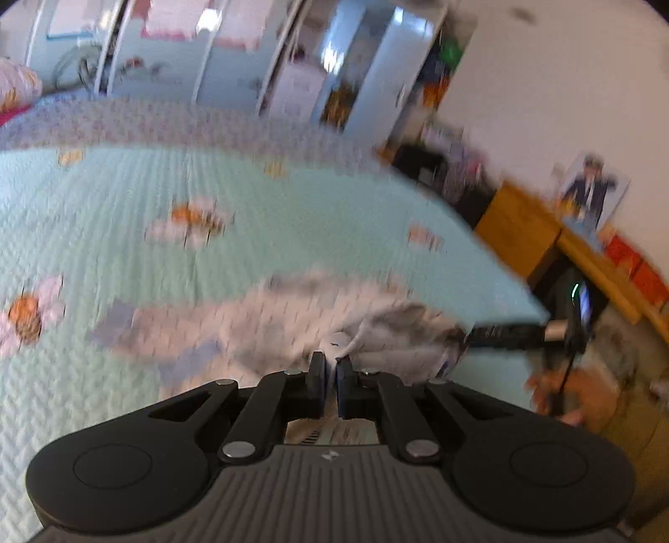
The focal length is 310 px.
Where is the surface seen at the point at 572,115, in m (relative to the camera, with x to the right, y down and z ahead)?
(1.568, -1.095, 1.318)

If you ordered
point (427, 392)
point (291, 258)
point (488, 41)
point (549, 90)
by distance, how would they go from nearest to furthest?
point (427, 392) → point (291, 258) → point (549, 90) → point (488, 41)

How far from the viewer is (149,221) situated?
465 mm

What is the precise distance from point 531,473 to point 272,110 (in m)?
2.564

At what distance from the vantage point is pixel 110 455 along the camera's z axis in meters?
0.048

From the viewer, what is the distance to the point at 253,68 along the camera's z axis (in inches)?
73.63

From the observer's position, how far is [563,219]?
1.123 meters

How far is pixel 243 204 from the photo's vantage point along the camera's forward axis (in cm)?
61.3

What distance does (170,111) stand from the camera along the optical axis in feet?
3.418

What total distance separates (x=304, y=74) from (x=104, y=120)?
5.665ft

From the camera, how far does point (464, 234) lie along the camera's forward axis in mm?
974

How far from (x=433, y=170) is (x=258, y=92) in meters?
1.437

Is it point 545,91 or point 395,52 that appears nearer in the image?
point 545,91

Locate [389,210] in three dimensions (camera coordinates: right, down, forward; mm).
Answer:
(172, -215, 876)

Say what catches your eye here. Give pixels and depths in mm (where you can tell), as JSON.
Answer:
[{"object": "pale green bee-print bedspread", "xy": [293, 234], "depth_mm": 588}, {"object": "small white garment", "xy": [268, 321]}]

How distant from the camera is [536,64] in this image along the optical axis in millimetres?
1439

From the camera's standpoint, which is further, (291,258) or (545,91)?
(545,91)

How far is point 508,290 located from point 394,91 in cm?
241.7
